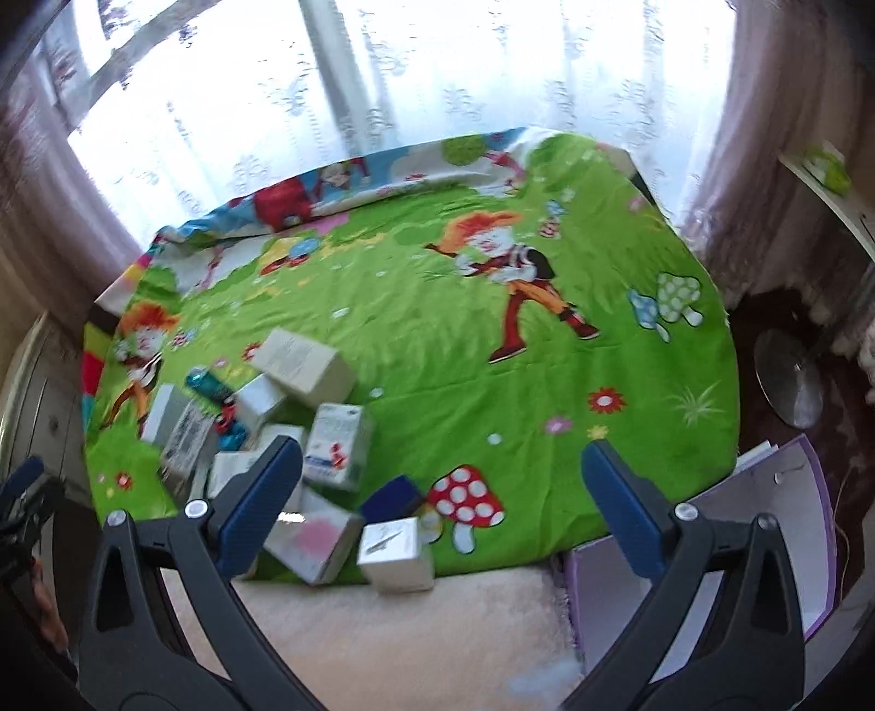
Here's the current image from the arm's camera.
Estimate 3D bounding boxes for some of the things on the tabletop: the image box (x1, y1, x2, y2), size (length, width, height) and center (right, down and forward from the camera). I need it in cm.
1. white box: [357, 517, 434, 593]; [5.3, 4.8, 5.1]; [-2.6, 14.5, 21.1] cm
2. white box: [304, 403, 373, 491]; [6.8, 4.5, 3.9]; [-8.0, 8.2, 27.3] cm
3. white box: [236, 375, 286, 438]; [5.4, 3.3, 6.1]; [-16.7, 5.6, 29.5] cm
4. white box: [251, 329, 355, 409]; [9.6, 5.2, 5.2]; [-13.0, 2.0, 31.7] cm

